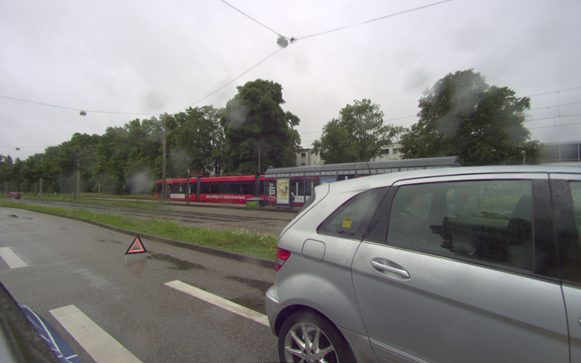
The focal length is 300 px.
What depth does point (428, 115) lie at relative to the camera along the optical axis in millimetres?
48514

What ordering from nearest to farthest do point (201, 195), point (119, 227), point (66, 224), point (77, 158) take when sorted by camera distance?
point (119, 227) → point (66, 224) → point (201, 195) → point (77, 158)

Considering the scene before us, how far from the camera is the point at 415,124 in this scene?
58.9 meters

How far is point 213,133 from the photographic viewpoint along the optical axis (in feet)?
183

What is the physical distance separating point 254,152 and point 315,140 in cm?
1253

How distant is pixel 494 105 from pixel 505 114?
262 cm

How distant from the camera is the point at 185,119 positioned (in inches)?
2407

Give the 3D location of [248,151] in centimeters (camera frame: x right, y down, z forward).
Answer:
(-556, -414, 4471)

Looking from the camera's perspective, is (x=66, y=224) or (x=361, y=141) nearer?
(x=66, y=224)

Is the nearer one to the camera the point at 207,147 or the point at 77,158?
the point at 77,158

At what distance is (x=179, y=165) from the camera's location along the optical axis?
54916 millimetres

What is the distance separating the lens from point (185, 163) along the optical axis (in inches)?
2091

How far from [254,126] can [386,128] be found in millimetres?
35268

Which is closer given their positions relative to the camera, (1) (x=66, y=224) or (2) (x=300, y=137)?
(1) (x=66, y=224)

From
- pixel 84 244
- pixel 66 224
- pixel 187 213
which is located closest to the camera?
pixel 84 244

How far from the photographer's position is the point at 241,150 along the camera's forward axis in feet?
149

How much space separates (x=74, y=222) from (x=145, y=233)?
7032 mm

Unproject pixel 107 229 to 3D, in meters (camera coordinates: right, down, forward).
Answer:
(-6.56, 1.76, 11.07)

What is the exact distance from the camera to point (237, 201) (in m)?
33.8

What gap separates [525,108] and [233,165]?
48.4m

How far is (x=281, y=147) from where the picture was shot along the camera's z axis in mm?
48607

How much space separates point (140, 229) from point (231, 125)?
124 ft

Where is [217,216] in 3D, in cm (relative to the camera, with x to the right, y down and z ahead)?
(-470, 241, 2063)
